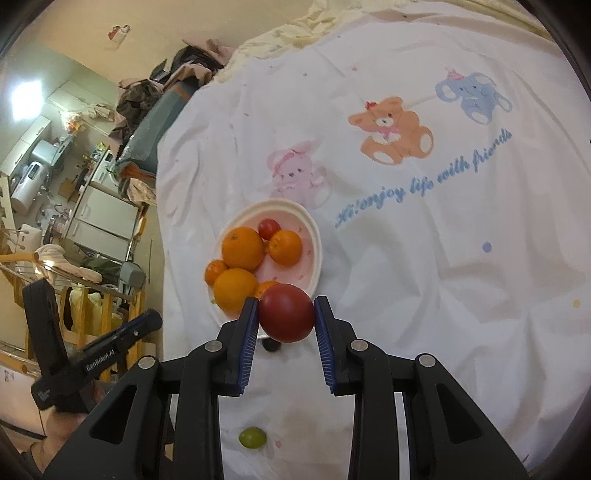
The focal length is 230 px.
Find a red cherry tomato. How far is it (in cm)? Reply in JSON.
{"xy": [286, 310], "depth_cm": 10.9}
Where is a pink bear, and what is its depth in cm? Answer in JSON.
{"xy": [296, 180], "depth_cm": 33.6}
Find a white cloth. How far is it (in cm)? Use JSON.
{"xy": [471, 268], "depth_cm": 16.5}
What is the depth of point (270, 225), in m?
0.312
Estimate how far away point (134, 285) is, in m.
1.613
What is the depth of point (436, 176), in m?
0.213
